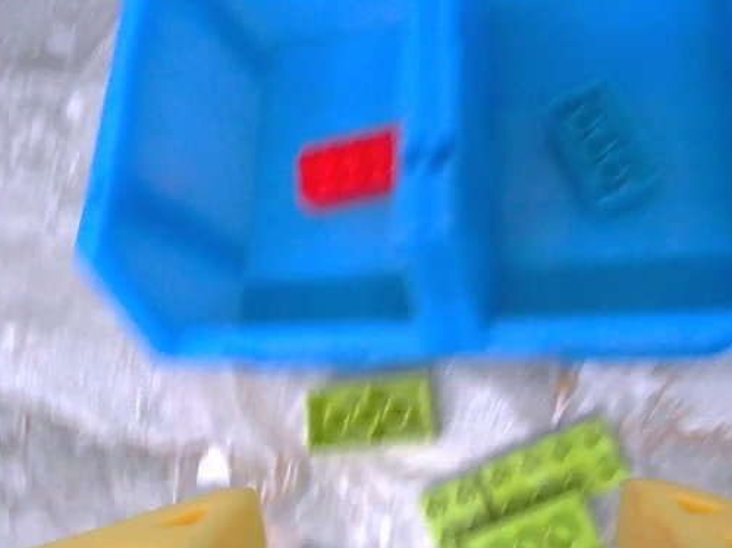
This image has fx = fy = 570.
1. Does the gripper overshoot the blue lego seen at (603,144) with its fingertips when it advances 0.09 metres in its pointing direction? Write 1 for yes and 0 for no.
0
2. left or right: which way should the green legos seen at (527,504) move to be centred horizontally in the shot?
left
3. Image-space vertical direction of the blue lego seen at (603,144) relative to the green legos seen at (527,504): up or down?
up
4. Judging by the photo, are the gripper fingertips left of the blue lego seen at (603,144) or right of it?
left
